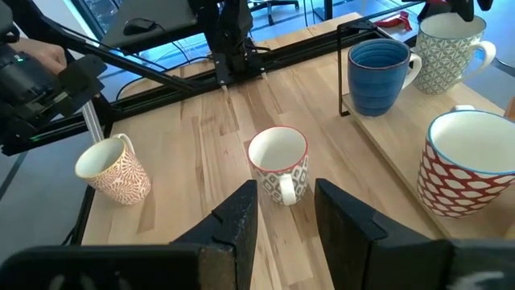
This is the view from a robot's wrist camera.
Which direction, right or left, do you sweep the orange-patterned mug at [124, 184] to get it farther from the gripper, as the camera sees it?
Answer: Left
Asked to hand over the right-hand one of the two as seen in the picture, which would you give, the grey-patterned white mug at [278, 148] or the orange-patterned mug at [124, 184]?
Answer: The grey-patterned white mug
